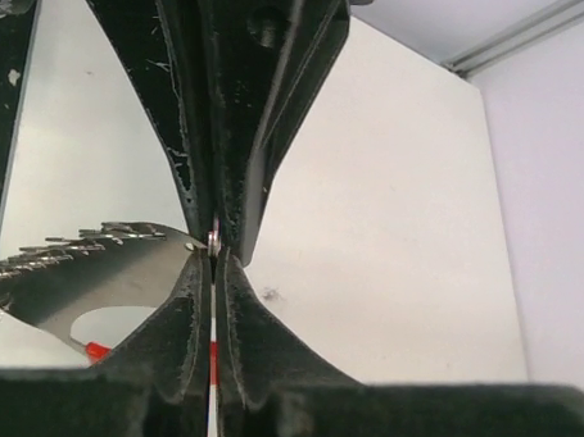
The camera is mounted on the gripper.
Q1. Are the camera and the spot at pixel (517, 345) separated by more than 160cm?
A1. No

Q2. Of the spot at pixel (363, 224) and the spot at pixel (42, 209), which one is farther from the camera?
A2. The spot at pixel (363, 224)

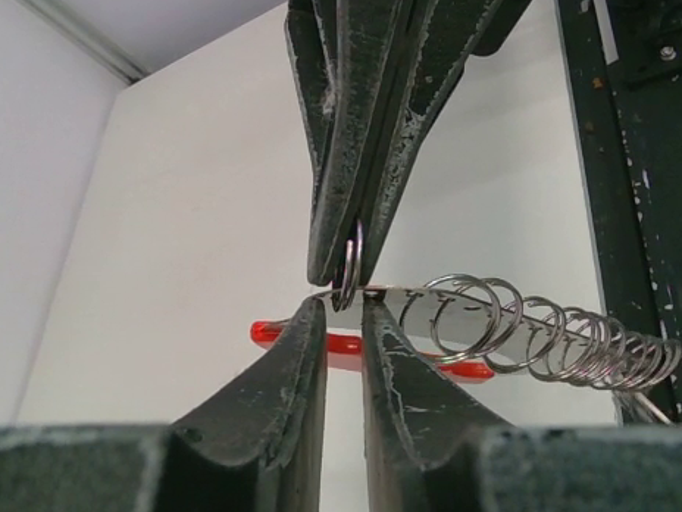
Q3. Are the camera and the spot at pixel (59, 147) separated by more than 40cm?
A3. Yes

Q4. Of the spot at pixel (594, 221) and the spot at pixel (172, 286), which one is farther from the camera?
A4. The spot at pixel (172, 286)

